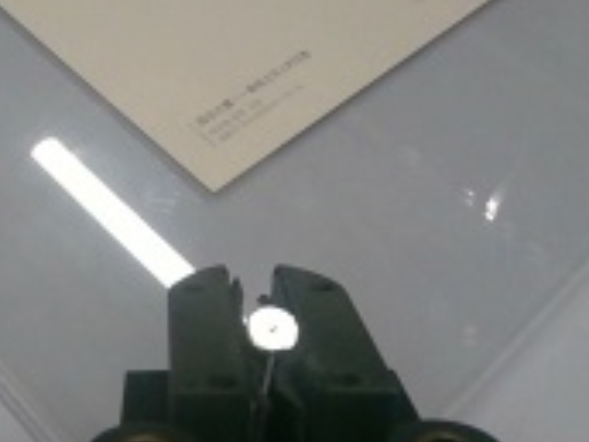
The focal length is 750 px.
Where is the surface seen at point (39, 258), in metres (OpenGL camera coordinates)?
(-0.055, -0.008, -0.155)

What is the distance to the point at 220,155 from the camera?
182mm

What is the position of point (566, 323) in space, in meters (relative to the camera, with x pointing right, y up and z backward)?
(0.059, -0.023, -0.173)

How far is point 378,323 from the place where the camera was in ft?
0.534

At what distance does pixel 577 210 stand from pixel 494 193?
21 mm

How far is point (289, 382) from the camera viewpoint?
0.082m

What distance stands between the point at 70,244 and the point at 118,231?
0.011 meters

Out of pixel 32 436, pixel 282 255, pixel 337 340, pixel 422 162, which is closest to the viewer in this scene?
pixel 337 340

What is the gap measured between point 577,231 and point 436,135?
0.041 metres

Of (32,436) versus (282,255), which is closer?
(32,436)

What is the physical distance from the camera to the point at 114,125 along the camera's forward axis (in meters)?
0.182

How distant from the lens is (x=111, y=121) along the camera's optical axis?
0.182m

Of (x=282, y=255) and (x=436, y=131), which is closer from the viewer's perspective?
(x=282, y=255)

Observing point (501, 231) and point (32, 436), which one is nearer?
point (32, 436)

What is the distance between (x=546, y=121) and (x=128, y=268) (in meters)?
0.120

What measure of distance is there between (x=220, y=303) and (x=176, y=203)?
3.20 inches

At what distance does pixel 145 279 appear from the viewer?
0.517 ft

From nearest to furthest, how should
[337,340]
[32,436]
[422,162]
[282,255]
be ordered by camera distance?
[337,340] < [32,436] < [282,255] < [422,162]

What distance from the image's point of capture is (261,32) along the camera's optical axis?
21.1cm

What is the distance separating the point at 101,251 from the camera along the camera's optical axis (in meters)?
0.160

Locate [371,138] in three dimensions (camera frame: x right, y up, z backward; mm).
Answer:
(19, 20, -195)

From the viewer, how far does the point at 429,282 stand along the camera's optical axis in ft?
0.565

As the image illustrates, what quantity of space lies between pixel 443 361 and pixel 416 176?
0.050 meters
